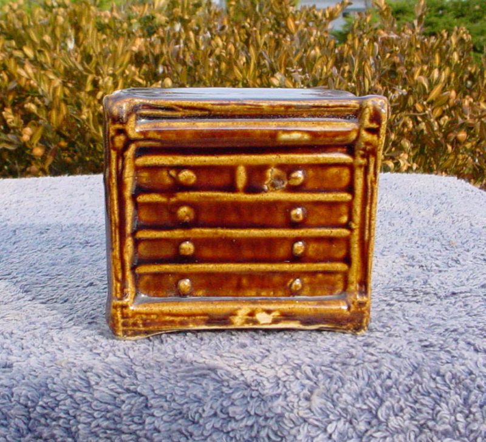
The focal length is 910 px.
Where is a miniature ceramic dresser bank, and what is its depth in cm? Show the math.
Position in the image: (240, 209)
Opposite edges: (109, 226), (376, 190)
Size in the image = √((376 − 109)² + (226 − 190)²) = 269 px
Physical size ≈ 9.0 cm
Depth = focal length × physical size ÷ size in the image = 910 × 9.0 ÷ 269 = 30.4 cm
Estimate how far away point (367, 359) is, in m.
0.290
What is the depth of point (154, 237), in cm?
30.5
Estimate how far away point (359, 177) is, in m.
0.302
